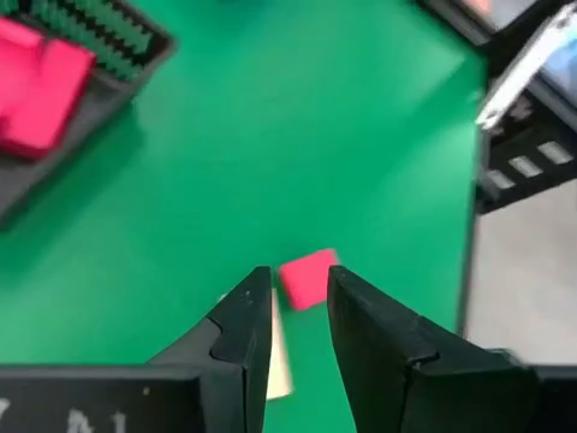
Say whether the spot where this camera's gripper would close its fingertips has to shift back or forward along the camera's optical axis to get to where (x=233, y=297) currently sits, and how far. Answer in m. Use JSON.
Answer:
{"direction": "back", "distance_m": 0.028}

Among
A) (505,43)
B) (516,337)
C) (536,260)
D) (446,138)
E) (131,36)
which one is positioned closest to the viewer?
(131,36)

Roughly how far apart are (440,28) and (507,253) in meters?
1.423

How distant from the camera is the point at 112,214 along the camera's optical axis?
0.714 ft

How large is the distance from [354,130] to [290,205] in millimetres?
110

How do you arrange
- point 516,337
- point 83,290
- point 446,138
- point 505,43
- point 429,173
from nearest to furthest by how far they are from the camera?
1. point 83,290
2. point 429,173
3. point 446,138
4. point 505,43
5. point 516,337

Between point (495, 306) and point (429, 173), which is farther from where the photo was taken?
point (495, 306)

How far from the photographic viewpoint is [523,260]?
1699 millimetres

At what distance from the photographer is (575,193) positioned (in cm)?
213.2

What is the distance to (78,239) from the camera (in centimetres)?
20.3

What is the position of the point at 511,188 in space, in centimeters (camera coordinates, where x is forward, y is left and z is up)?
(63.4, -35.0, 4.4)

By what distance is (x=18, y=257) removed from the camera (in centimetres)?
18.6

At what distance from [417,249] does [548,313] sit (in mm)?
1659

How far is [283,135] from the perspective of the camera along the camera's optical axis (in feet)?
1.000

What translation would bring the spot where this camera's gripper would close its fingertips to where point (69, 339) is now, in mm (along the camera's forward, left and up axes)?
(74, 111, -41)

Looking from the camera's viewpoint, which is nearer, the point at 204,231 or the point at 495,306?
the point at 204,231

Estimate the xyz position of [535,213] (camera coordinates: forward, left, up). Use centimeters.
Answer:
(188.0, -114.8, 1.3)

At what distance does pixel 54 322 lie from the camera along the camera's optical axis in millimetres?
183

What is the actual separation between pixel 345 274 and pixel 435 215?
10.93 inches

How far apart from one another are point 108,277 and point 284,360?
0.348 ft

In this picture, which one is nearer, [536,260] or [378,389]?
[378,389]

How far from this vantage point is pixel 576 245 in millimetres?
1936

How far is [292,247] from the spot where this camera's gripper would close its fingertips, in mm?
158

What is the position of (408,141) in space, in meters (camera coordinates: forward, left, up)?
(0.377, -0.112, 0.071)

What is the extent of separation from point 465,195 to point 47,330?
35.9 cm

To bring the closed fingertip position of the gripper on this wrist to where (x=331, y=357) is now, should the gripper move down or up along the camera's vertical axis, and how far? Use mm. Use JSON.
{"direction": "down", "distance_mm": 69}

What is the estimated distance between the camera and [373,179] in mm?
332
